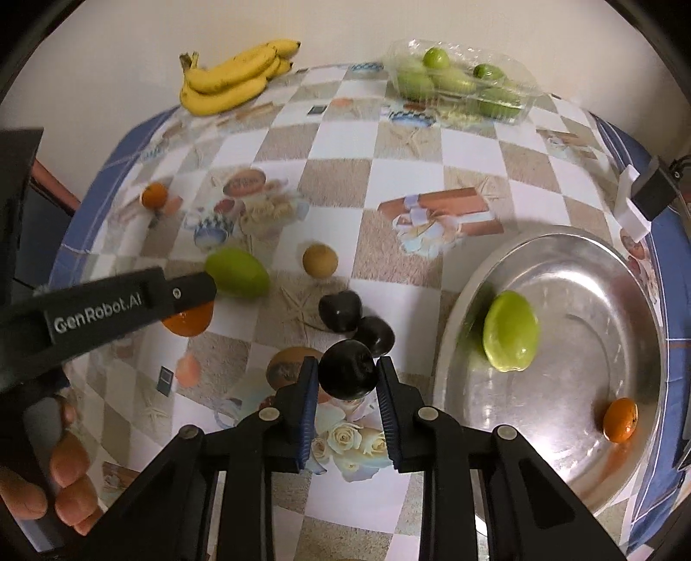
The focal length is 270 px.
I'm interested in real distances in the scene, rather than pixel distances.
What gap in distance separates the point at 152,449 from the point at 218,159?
33.6 centimetres

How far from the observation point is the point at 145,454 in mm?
174

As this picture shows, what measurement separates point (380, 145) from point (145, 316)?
249 mm

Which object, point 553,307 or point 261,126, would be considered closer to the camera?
point 553,307

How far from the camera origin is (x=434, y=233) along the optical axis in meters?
0.196

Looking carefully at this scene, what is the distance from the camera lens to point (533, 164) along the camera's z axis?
20.2 cm

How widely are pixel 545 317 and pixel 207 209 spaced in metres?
0.333

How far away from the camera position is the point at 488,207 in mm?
195

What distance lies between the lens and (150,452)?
6.88 inches

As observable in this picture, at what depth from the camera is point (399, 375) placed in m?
0.170

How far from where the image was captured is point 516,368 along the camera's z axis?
13.4cm

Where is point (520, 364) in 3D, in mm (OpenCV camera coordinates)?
(107, 41, 131)

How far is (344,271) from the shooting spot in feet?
0.653

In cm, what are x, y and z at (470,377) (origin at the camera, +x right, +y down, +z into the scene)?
(8.6, 5.5, 16.0)

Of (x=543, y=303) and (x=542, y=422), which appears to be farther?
(x=543, y=303)

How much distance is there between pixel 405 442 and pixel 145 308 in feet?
0.298

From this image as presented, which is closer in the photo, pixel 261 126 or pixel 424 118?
pixel 424 118
